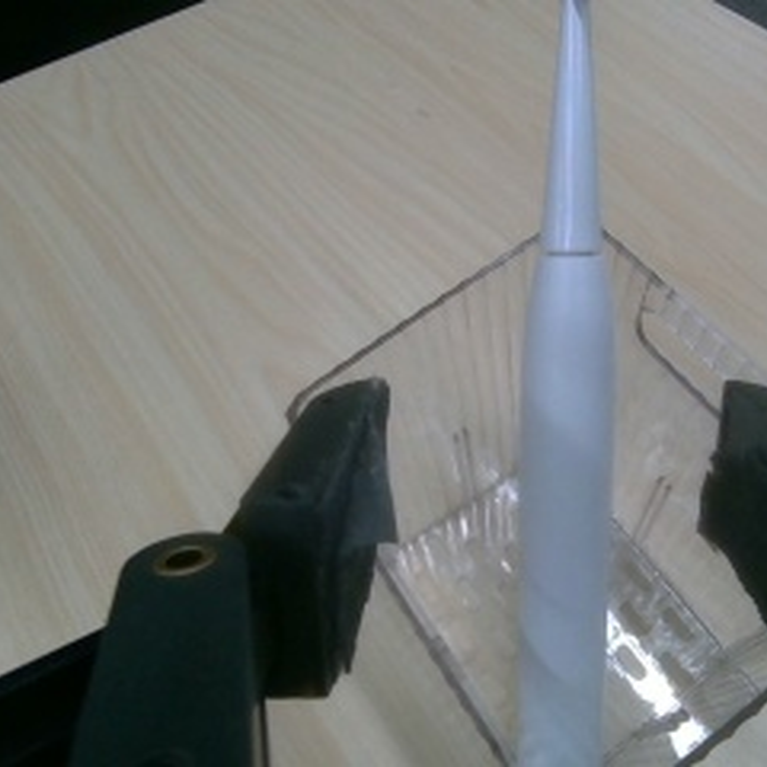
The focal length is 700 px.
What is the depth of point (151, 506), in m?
0.264
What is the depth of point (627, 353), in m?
0.191
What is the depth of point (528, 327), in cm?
17.3
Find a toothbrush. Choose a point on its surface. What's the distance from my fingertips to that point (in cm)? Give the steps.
Where the fingertips would meet: at (542, 423), depth ≈ 11.2 cm
Toothbrush: at (570, 359), depth ≈ 16.6 cm
Forward = object depth - fingertip depth = 16.6 - 11.2 = 5.4 cm
Right of the fingertips ≈ 1.1 cm
Down from the fingertips ≈ -1.2 cm
Total distance = sqrt(forward^2 + right^2 + down^2) = sqrt(5.4^2 + 1.1^2 + (-1.2)^2) = 5.6 cm
